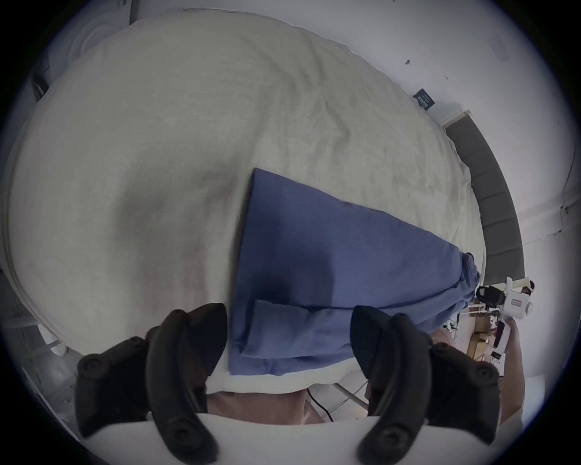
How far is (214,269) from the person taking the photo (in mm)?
111

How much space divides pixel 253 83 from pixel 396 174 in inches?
9.76

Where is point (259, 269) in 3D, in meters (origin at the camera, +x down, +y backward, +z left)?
(0.027, -0.122, 0.023)

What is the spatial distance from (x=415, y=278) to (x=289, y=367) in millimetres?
202

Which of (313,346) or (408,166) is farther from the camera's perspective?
(408,166)

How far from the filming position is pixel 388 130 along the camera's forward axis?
265mm

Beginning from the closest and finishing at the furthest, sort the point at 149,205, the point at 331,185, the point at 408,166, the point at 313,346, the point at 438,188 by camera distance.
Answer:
the point at 149,205 → the point at 313,346 → the point at 331,185 → the point at 408,166 → the point at 438,188

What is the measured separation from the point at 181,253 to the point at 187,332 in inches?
2.42

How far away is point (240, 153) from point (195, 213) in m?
0.07

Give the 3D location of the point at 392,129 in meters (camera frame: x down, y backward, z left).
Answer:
(-0.216, -0.275, -0.211)

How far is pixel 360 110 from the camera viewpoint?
238 mm

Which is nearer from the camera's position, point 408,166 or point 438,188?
point 408,166

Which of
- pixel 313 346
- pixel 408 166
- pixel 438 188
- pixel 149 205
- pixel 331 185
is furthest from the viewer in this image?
pixel 438 188

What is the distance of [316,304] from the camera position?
135mm

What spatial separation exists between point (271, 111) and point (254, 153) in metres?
0.07

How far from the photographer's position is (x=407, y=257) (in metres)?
0.19

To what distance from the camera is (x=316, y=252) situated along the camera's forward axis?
0.14m

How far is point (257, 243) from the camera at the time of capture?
0.12 metres

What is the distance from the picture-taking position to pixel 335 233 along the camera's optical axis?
0.15 metres

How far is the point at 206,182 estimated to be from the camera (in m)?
0.12

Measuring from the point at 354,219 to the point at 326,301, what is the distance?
83 mm

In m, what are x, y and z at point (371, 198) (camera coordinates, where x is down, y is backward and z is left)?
(-0.042, -0.191, -0.098)

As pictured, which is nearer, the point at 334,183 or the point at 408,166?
the point at 334,183
